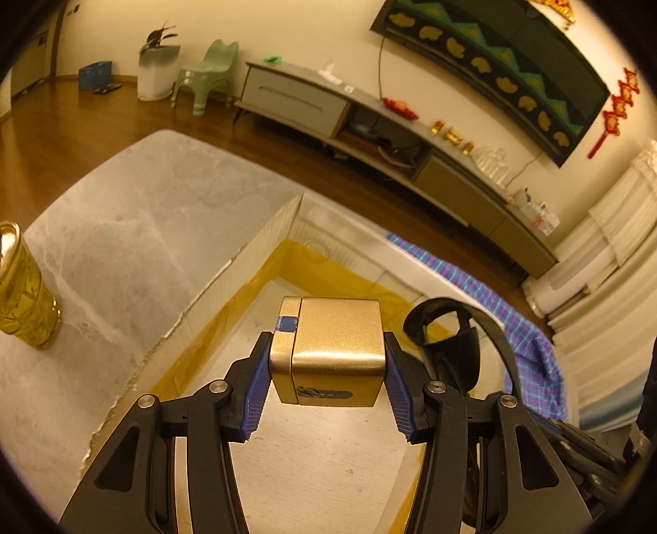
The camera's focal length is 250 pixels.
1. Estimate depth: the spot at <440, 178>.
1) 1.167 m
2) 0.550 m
1
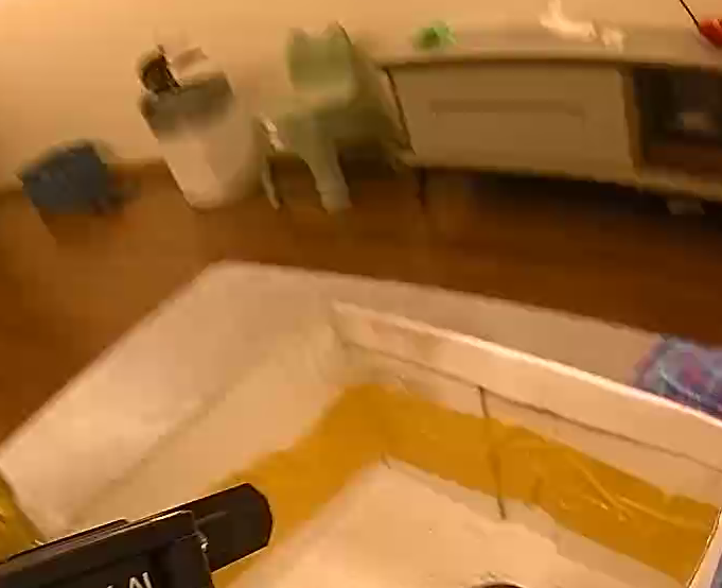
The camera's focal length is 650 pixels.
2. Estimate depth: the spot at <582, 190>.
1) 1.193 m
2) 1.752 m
2
